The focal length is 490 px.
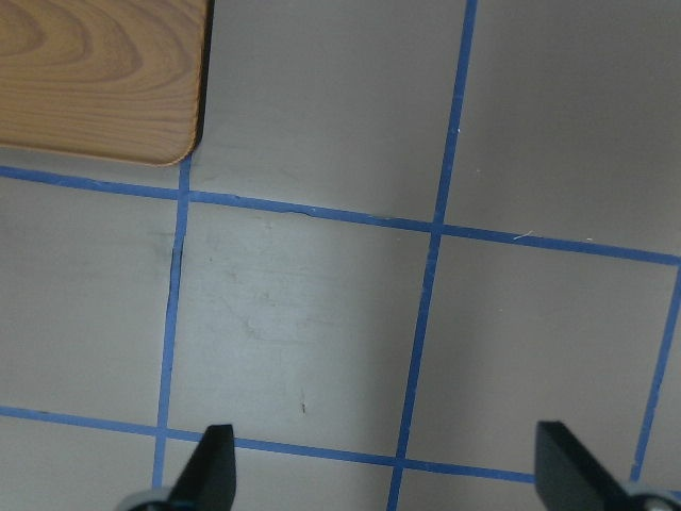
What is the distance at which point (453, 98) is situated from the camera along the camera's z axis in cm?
45.1

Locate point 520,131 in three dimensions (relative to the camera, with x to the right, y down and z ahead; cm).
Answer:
(16.3, -11.4, 45.5)

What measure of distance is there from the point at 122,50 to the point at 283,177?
0.599ft

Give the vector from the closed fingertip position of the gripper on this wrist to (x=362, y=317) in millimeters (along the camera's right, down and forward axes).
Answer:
(5, 3, 318)

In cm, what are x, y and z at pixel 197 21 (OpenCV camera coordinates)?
(-13.2, -20.8, 44.0)

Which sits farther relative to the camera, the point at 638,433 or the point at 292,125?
the point at 638,433

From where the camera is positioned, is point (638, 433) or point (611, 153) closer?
point (611, 153)

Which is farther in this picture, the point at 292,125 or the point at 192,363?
the point at 192,363

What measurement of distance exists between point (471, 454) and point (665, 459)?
0.198m

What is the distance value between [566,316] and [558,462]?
383mm

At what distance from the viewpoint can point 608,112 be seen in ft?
1.486

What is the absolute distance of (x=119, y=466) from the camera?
50.0 centimetres

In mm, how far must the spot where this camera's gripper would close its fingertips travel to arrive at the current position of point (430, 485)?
392

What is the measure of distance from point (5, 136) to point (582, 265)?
0.555 metres

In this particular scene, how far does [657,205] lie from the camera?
464mm

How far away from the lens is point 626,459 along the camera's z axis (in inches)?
19.61

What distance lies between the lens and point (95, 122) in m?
0.452

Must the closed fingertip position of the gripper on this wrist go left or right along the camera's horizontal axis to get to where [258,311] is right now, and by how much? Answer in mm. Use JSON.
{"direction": "left", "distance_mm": 96}

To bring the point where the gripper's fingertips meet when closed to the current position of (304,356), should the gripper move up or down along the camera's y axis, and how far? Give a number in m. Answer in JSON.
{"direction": "down", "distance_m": 0.041}

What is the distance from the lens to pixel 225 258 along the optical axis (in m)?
0.471

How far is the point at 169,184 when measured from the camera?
46.2 centimetres

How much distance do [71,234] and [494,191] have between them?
1.321 ft

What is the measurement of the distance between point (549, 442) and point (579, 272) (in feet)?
1.242

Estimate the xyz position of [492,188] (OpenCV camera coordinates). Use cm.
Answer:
(13.8, -6.2, 46.2)

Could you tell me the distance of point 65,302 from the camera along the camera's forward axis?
1.566 feet
